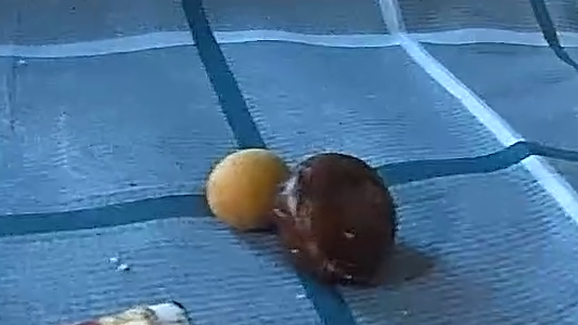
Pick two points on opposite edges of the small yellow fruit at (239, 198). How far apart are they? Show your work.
Real span ~ 2.6 cm
Opposite edges: (229, 226), (257, 149)
Span in pixels = sqrt((257 - 229)**2 + (226 - 149)**2) = 82 px
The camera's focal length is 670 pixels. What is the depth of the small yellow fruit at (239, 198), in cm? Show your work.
Distance = focal length * real span / span in pixels = 670 * 2.6 / 82 = 21.2 cm
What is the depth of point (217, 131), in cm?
25.6
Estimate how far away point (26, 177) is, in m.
0.23
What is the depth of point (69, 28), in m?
0.29
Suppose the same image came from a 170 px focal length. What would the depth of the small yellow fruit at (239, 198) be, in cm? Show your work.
Distance = focal length * real span / span in pixels = 170 * 2.6 / 82 = 5.4 cm
